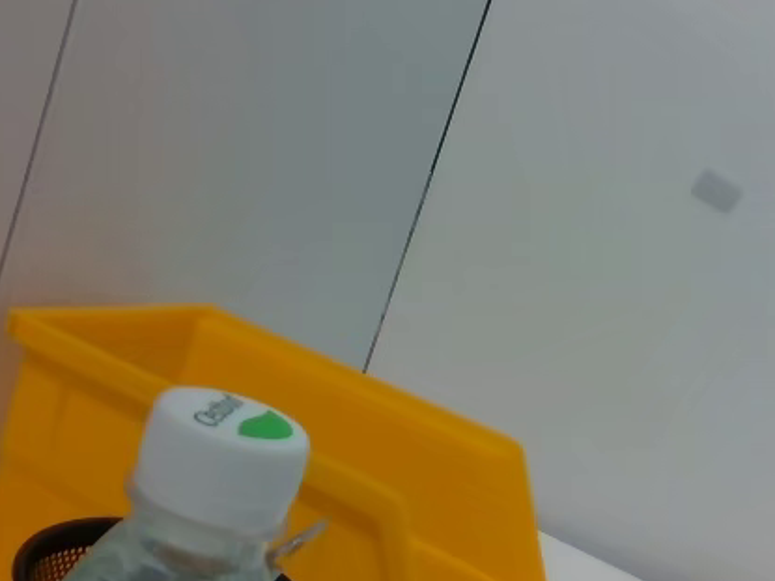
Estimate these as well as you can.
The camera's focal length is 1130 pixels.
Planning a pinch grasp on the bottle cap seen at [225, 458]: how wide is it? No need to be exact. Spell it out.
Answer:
three centimetres
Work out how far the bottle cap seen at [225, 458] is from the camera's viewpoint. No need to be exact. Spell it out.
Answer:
twenty-one centimetres
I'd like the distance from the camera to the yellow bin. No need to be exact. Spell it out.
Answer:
fifty-three centimetres
